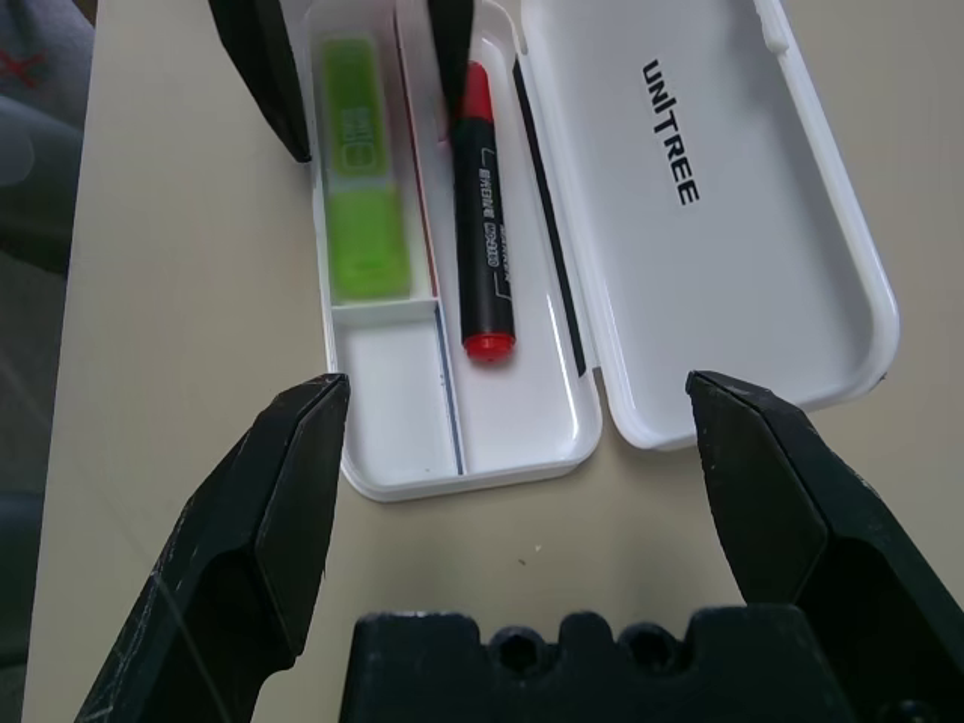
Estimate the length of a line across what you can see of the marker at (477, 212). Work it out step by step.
True size ≈ 1.7 cm
Endpoints: (456, 214), (503, 210)
Apparent size = √((503 - 456)² + (214 - 210)²) = 47 px
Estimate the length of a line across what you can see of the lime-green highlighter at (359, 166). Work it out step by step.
True size ≈ 2.4 cm
Endpoints: (324, 170), (390, 164)
Apparent size = √((390 - 324)² + (170 - 164)²) = 66 px
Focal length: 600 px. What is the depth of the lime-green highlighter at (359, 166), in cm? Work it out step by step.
Distance from the camera = focal length · true size / apparent size = 600 · 2.4 / 66 = 21.8 cm
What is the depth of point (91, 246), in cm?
21.1
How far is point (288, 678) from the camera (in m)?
0.179
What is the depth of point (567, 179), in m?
0.229
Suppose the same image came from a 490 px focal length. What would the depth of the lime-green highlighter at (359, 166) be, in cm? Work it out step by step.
Distance from the camera = focal length · true size / apparent size = 490 · 2.4 / 66 = 17.8 cm
